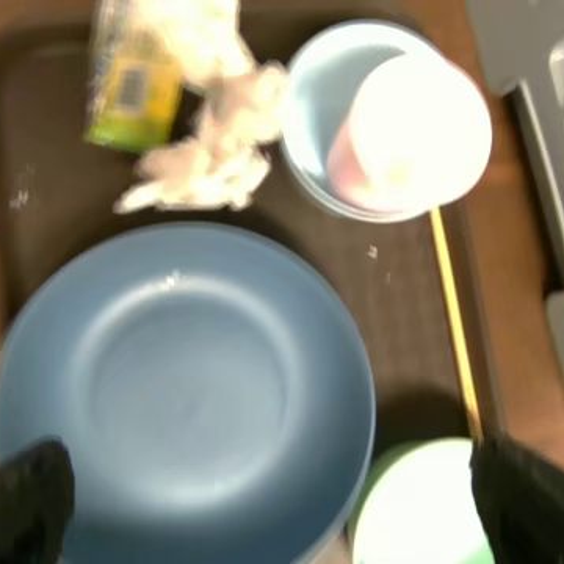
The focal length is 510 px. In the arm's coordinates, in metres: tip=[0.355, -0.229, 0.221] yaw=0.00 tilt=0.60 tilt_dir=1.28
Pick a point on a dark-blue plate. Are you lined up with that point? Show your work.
Dark-blue plate: at (187, 362)
Spot straight below the gripper: (196, 376)
Offset right in the picture ≈ -0.005 m
Offset up in the picture ≈ 0.009 m
Picture right, in the arm's axes = (cos(yaw), sin(yaw)) = (cos(0.00), sin(0.00)) = (1.000, 0.000)
Picture up, in the arm's axes = (-sin(yaw), cos(yaw)) = (0.000, 1.000)
Move = offset right * picture right + offset up * picture up = -0.005 * (1.000, 0.000) + 0.009 * (0.000, 1.000) = (-0.005, 0.009) m
Goal = tip + move = (0.355, -0.229) + (-0.005, 0.009) = (0.350, -0.220) m
Distance to move = sqrt((-0.005)^2 + 0.009^2) = 0.010 m
Lined up (within 0.02 m)? 0.010 < 0.02, so yes
